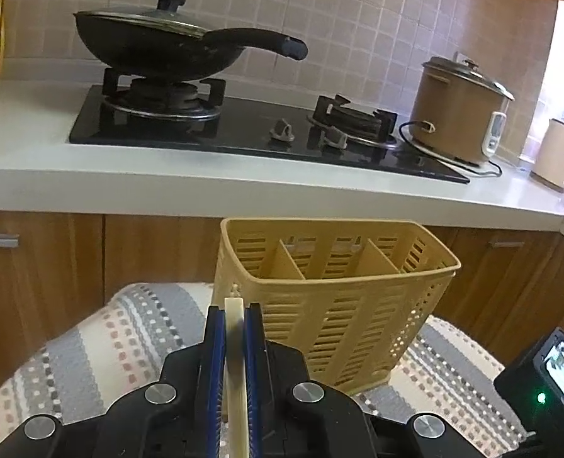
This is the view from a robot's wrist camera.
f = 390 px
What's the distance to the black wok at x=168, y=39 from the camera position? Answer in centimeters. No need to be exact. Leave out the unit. 49
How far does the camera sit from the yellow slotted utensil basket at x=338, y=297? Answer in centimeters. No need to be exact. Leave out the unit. 24
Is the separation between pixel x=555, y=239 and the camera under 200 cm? yep
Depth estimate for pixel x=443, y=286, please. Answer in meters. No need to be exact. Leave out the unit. 0.29
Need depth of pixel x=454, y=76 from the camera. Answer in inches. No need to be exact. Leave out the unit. 34
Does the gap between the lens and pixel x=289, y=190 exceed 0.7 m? nope
